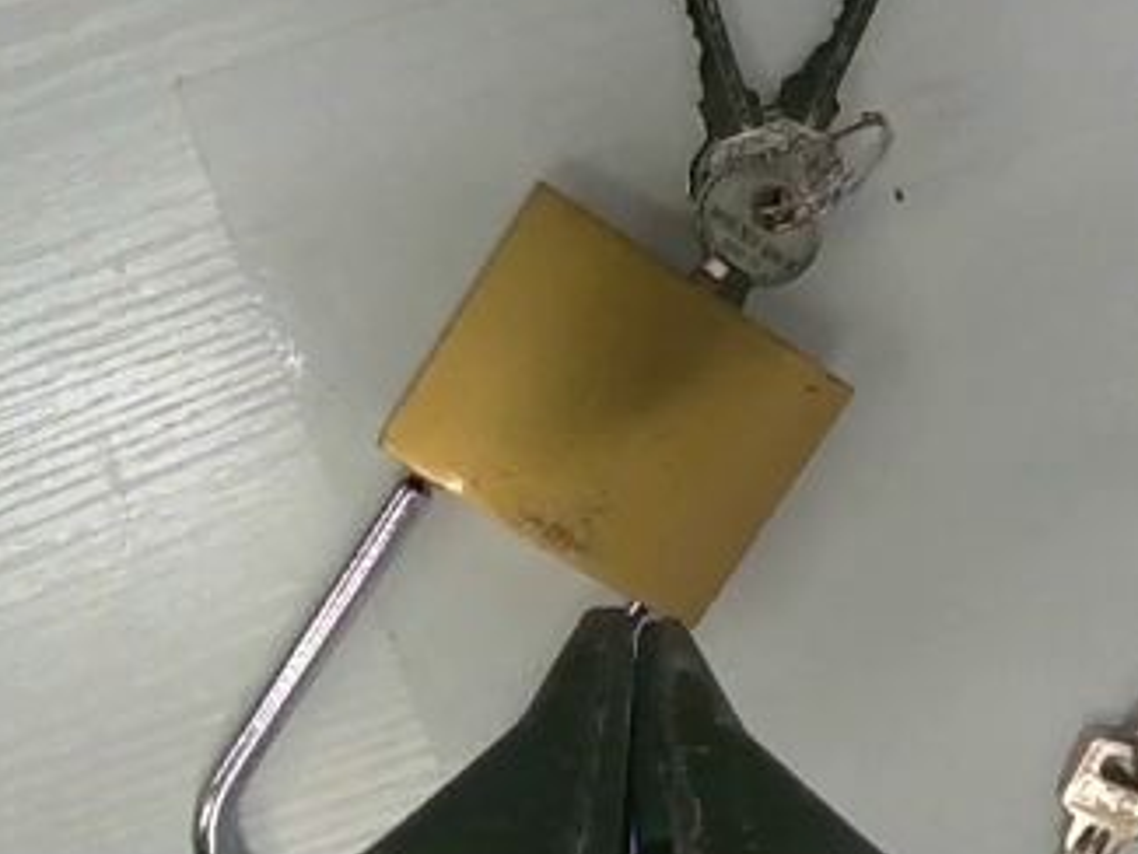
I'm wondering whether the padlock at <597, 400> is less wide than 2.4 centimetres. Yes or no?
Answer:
no
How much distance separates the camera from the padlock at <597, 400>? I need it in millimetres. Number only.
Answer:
199
